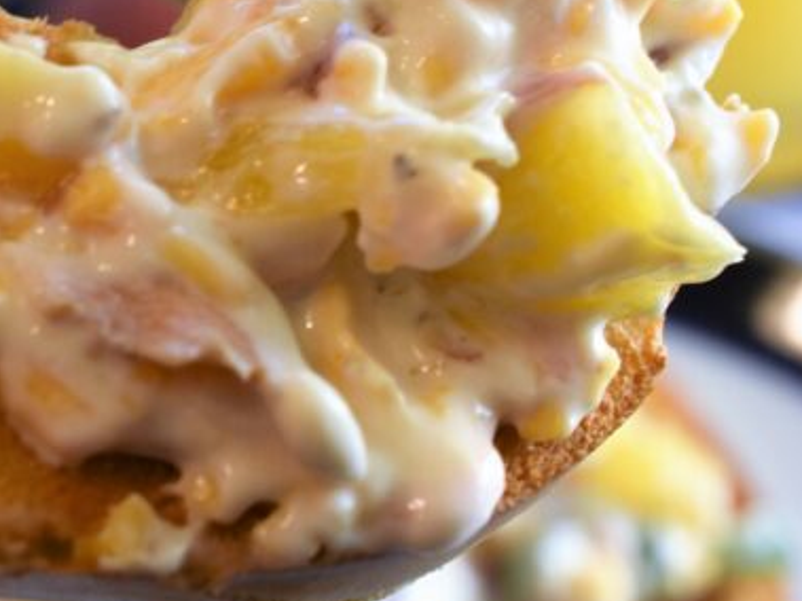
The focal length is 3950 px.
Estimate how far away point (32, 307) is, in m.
0.251
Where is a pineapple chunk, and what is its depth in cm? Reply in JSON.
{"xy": [593, 214], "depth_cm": 24.9}
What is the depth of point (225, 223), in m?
0.251
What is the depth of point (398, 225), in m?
0.247
